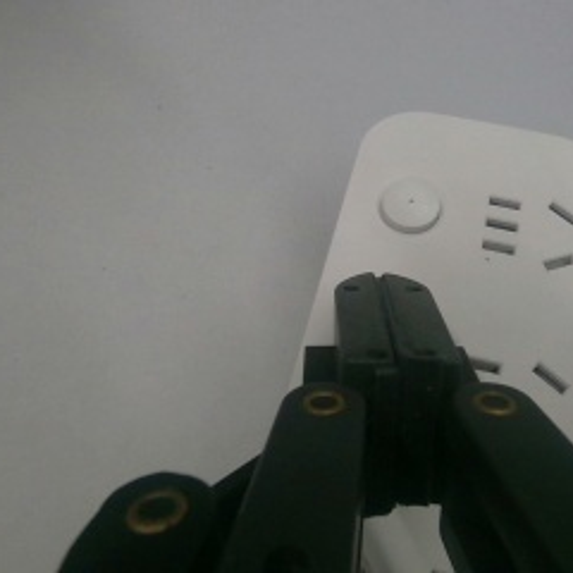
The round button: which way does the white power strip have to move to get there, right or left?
left
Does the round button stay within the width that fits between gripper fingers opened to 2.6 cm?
yes
